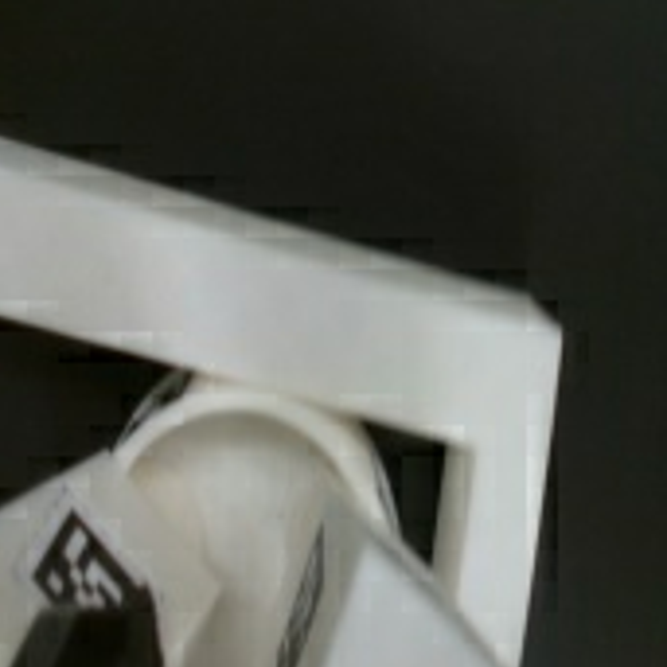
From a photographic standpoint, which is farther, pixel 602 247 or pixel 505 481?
pixel 602 247

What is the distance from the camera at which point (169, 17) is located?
0.17 m

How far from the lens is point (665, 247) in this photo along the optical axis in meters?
0.19

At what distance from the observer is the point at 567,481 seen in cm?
19.6

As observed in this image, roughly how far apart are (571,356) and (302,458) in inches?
3.40

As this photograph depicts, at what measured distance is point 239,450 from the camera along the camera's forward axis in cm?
18.0

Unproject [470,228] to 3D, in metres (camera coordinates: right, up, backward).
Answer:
(0.041, 0.018, -0.184)

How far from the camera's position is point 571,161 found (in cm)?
18.3

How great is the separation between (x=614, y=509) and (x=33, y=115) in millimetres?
188

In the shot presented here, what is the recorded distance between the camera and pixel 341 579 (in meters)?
0.11

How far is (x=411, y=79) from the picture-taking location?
17.8 centimetres

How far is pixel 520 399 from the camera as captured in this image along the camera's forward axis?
160 millimetres

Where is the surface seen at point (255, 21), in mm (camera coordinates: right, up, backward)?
(-22, 49, -174)

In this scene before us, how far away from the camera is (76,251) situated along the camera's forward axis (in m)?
0.15

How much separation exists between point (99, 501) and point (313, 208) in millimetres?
72

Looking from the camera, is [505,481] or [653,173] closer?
[505,481]

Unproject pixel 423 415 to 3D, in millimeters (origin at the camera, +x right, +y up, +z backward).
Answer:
(23, -12, -160)

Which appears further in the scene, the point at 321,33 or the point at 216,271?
the point at 321,33

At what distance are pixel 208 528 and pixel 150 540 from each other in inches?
1.06

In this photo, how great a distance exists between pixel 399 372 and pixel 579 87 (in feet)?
0.25

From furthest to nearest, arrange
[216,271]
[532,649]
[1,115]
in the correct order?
[532,649]
[1,115]
[216,271]

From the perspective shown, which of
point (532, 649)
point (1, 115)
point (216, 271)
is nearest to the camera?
point (216, 271)

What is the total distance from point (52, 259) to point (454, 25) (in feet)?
0.37
